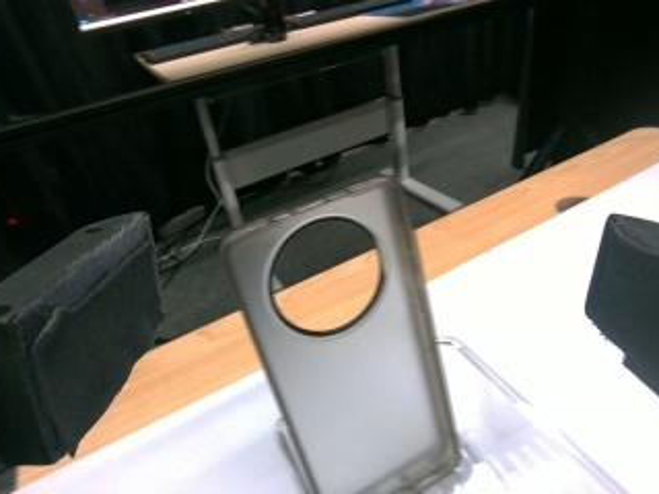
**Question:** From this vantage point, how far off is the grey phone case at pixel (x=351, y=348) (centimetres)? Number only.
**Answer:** 19.9

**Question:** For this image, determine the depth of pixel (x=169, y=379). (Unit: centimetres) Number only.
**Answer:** 35.3

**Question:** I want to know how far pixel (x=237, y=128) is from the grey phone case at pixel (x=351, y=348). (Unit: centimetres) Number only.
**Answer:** 181.2

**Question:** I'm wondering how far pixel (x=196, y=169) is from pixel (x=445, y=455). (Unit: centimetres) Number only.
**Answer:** 189.7

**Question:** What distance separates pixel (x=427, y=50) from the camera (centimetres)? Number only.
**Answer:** 223.8

